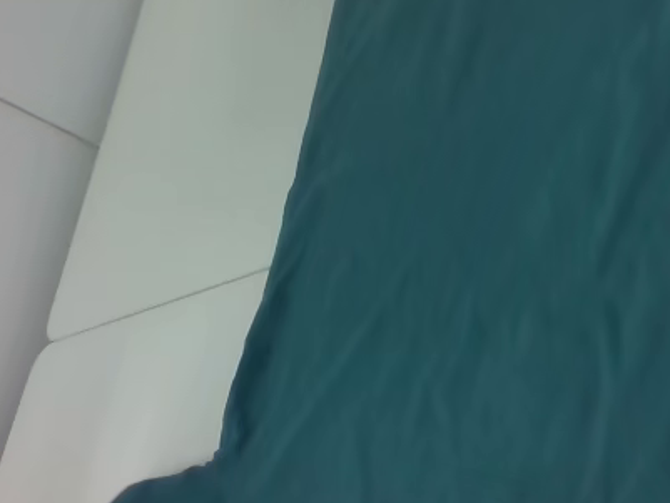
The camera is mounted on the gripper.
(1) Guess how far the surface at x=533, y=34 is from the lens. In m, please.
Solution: around 0.529 meters
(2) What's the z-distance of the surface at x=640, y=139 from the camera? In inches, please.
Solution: around 17.3 inches
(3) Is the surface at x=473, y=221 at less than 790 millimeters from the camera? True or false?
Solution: true
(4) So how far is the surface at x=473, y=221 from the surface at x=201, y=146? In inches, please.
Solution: around 14.2 inches
